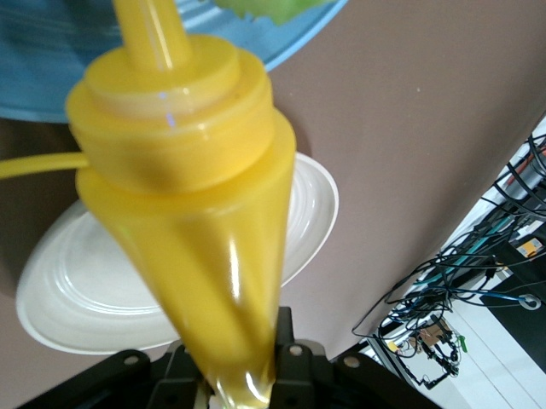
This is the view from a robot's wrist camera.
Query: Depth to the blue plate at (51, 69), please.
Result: approximately 4.4 in
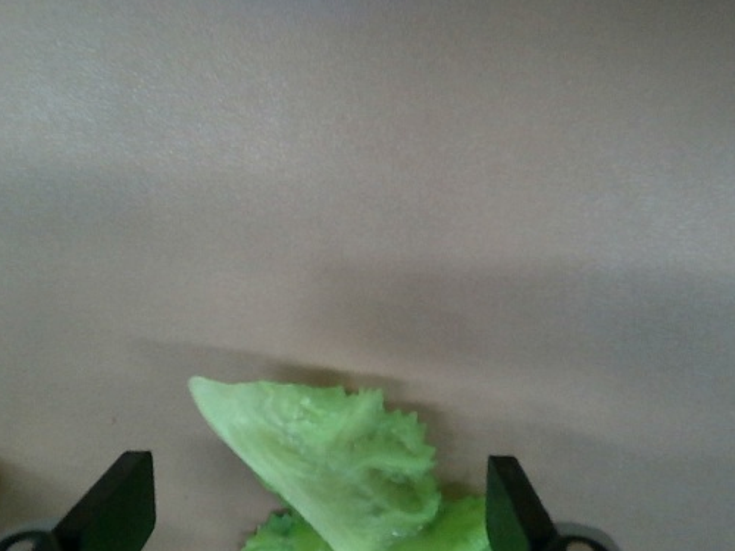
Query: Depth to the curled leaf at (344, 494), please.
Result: approximately 6.3 in
